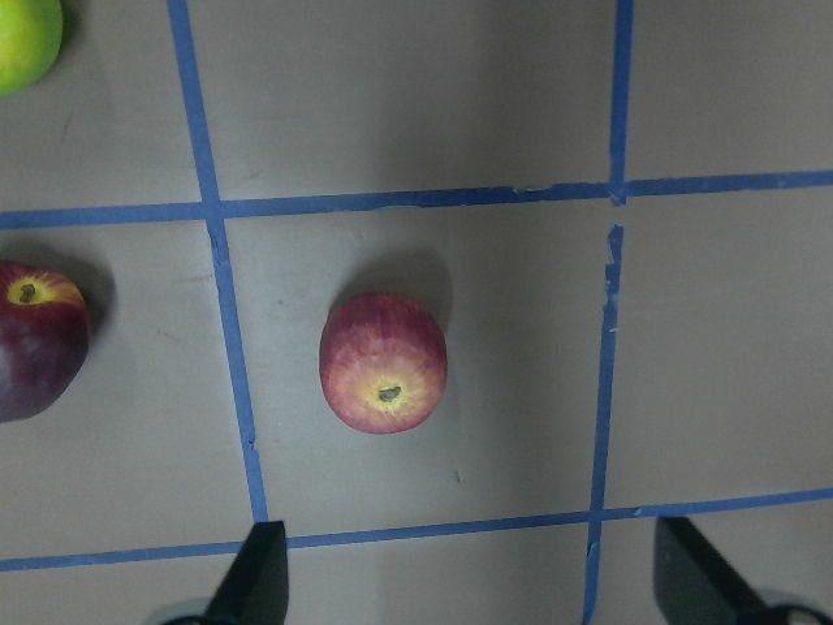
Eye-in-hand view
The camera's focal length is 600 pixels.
The off-center distance of the red speckled apple at (383,363) from the gripper centerline is 33 mm left.
Aiming the tool tip at the dark maroon apple at (44,318) without moving forward requires 208 mm left and 38 mm up.
Measured in the wrist cam image, the red speckled apple at (383,363)'s vertical distance from the end effector's aim line is 14 mm up.
From the hand's current position, the lime green apple at (30,22) is to the left.
Going by the hand-eye camera, the hand must shift toward the lime green apple at (30,22) up.
